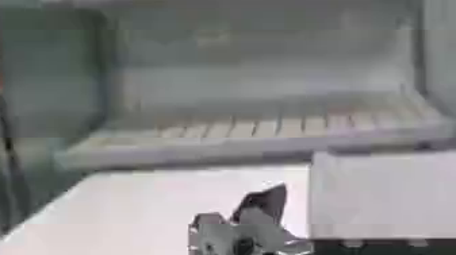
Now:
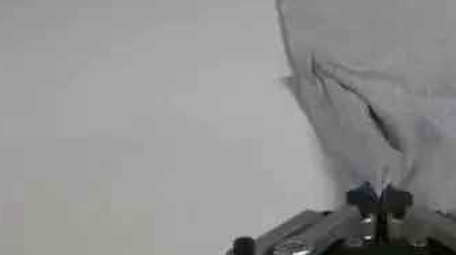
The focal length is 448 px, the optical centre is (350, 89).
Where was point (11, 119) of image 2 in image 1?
out of view
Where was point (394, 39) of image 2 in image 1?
[395, 225]
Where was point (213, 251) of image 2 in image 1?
out of view
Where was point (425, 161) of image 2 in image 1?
out of view
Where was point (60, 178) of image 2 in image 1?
out of view
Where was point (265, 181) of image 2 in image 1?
out of view
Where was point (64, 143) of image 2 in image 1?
out of view
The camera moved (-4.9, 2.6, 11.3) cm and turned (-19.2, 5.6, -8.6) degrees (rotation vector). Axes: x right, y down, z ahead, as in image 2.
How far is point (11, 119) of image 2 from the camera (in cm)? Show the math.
Match in image 1: out of view, so can't triangulate
Depth: about 24.9 cm
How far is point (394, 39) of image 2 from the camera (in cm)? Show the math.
Match in image 1: (395, 225)
Lens distortion: small
With the camera's turn undone = (395, 225) rotated by (19.2, -5.6, 8.6) degrees = (341, 73)
Parallax in x = 341 - 394 = -53 px
Pixels from centre = 341 - 350 = -9 px
Depth = (focal length * move right - pixels from centre * move ahead) / parallax = (448 * (-4.9) - (-9) * 11.3) / (-53) = (-2195.2 - (-101.7)) / (-53) = -2093.5 / (-53) = 39.5 cm
